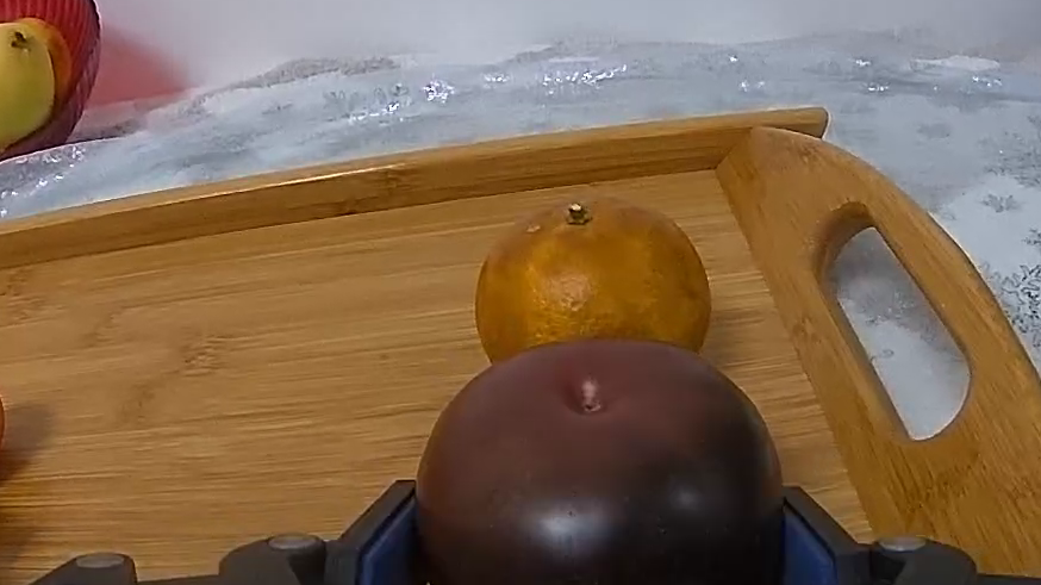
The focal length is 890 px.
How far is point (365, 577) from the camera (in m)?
0.104
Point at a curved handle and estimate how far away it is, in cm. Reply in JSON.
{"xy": [997, 490], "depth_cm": 15.1}
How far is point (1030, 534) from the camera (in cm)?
14.0
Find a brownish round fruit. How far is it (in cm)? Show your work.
Position in the image: (586, 269)
Endpoints: (478, 282), (704, 270)
Size in the image = sqrt((704 - 478)^2 + (282 - 270)^2) = 226 px
True size ≈ 5.1 cm
Depth = focal length * true size / size in the image = 890 * 5.1 / 226 = 20.1 cm
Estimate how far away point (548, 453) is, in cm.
11.9
